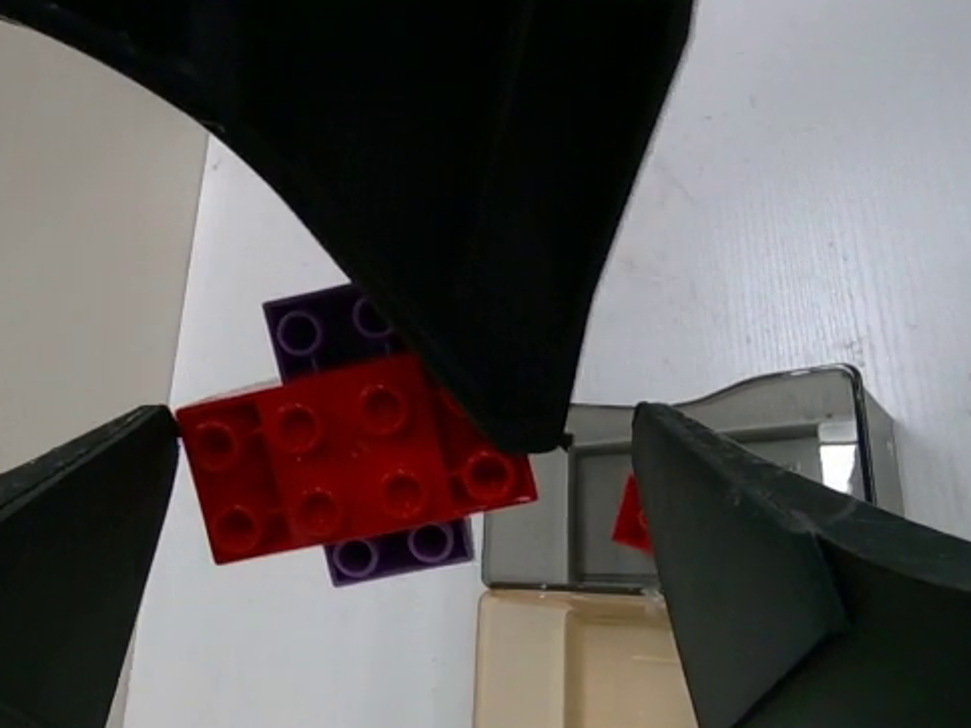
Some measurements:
The lateral move that lines the hand up with the red lego at x=358, y=450 is 0.3 inches to the left.
The purple lego at x=444, y=544 is located 1.1 inches from the end effector's fingertips.
From the lens, the red lego at x=358, y=450 is about 5.6 inches away.
